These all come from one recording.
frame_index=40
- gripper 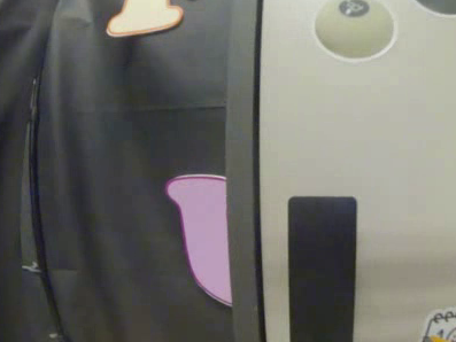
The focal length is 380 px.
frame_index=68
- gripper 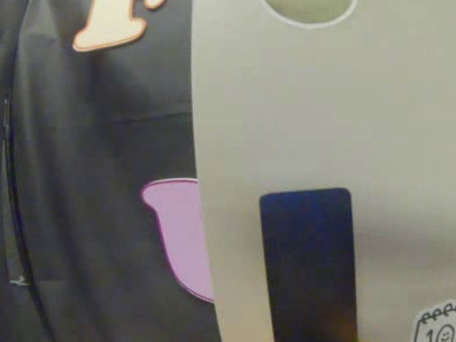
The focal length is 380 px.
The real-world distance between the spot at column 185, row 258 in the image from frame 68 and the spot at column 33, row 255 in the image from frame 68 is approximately 0.373 meters.
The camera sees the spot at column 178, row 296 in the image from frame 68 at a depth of 0.688 meters.
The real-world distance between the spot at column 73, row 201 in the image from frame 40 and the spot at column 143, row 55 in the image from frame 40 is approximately 0.364 meters.
